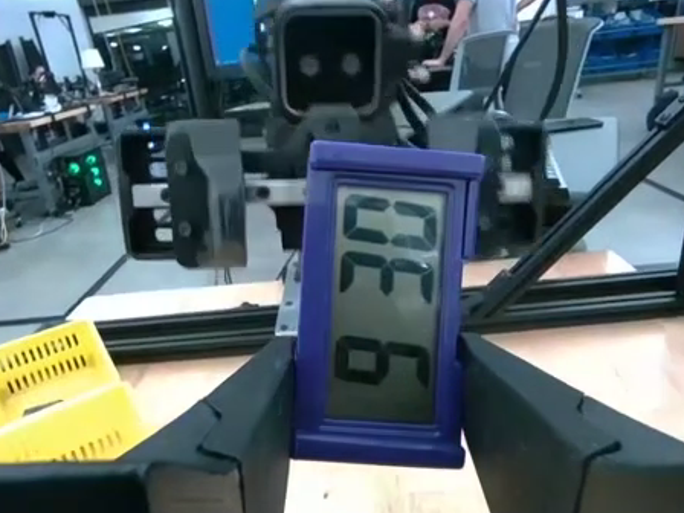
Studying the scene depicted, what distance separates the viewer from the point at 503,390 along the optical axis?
8.0 cm

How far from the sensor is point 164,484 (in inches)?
1.57

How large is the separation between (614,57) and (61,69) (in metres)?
5.721

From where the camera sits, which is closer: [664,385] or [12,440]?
[12,440]

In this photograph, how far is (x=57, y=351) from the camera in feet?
1.655

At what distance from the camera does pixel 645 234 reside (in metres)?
2.698

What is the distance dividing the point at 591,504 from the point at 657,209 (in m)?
3.465

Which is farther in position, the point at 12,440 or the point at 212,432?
the point at 12,440

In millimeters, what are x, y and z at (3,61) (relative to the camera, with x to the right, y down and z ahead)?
(-2944, -1693, 4200)

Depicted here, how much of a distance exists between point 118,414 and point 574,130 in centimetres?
101.9

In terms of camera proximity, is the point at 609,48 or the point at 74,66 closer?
the point at 74,66

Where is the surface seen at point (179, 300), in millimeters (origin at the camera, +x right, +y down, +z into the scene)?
(-215, 58, 646)

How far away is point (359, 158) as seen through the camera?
0.090 metres

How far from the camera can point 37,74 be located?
4516 millimetres

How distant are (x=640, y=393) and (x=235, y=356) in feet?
1.251

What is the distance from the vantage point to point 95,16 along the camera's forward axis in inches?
193.54

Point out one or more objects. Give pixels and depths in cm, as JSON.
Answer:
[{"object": "grey display", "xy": [379, 298], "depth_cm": 9.0}]

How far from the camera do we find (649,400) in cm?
41.0
